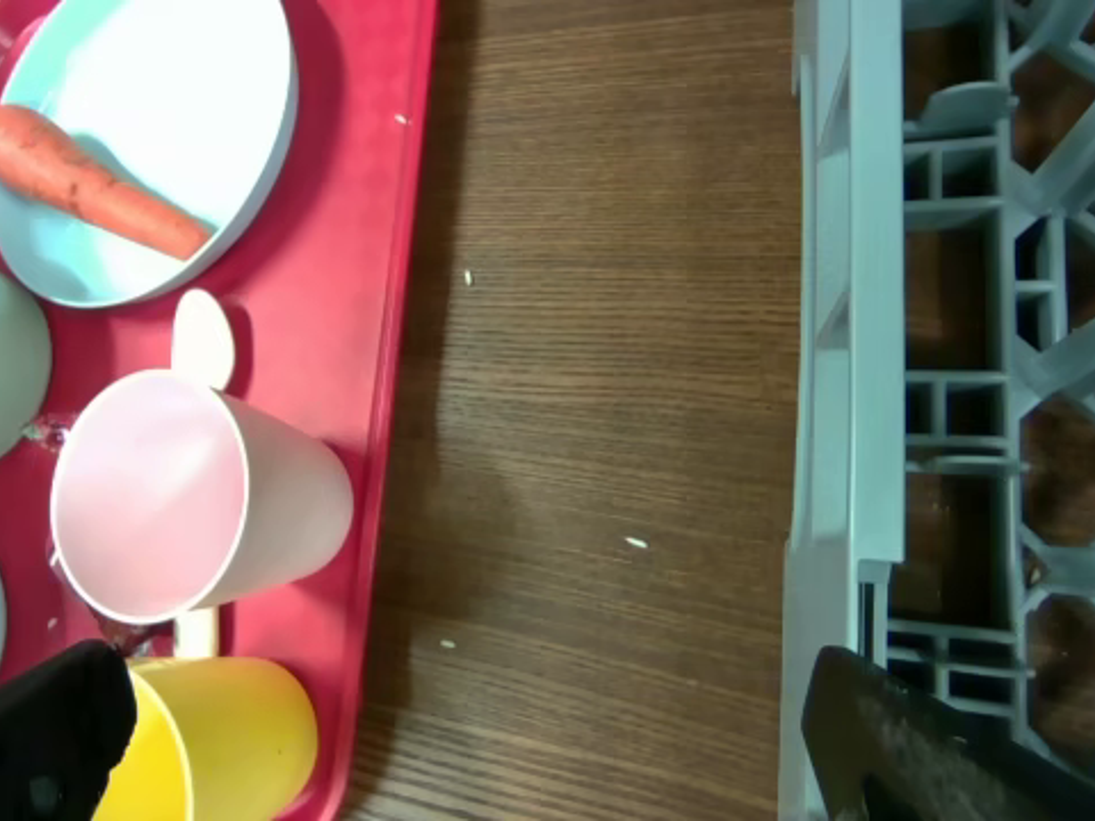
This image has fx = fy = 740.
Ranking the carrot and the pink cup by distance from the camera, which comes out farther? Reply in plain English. Farther: the carrot
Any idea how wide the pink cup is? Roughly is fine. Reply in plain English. It measures about 9 centimeters.
